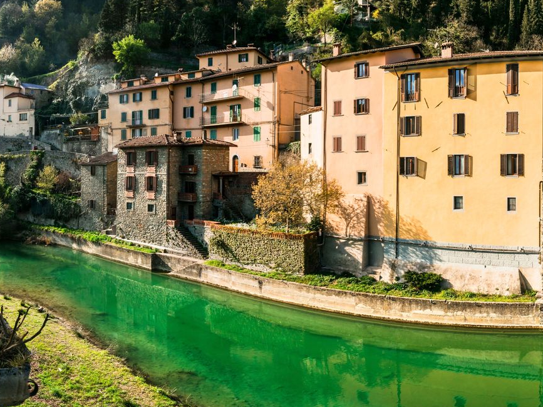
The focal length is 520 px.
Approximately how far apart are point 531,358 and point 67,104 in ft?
161

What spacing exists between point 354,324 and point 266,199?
25.4ft

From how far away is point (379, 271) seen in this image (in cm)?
2418

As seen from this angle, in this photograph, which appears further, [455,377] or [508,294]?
[508,294]

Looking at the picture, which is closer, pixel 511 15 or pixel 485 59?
pixel 485 59

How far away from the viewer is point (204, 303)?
2402cm

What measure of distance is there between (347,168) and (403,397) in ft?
41.0

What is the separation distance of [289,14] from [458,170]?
36.4 meters

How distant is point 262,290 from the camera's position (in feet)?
79.4

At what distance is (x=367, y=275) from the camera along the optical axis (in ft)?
78.6

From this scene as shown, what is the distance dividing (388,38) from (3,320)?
42395 millimetres

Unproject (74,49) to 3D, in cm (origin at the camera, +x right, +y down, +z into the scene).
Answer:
(-2868, -2234, 7487)

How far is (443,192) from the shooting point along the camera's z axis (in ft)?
74.5

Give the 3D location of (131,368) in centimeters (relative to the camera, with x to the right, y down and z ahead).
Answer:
(-425, 500, 1559)

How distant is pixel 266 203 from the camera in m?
25.5

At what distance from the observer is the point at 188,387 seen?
14.7 meters

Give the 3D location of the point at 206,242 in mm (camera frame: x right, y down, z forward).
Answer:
(-3676, 2196, 29383)

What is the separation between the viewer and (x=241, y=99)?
35.5 metres

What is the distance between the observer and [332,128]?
26.0 m

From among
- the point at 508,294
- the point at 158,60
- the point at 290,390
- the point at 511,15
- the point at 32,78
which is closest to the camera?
the point at 290,390

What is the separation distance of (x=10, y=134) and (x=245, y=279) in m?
42.4

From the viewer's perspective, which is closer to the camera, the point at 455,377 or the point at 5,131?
the point at 455,377

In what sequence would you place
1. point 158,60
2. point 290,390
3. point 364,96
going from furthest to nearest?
point 158,60
point 364,96
point 290,390
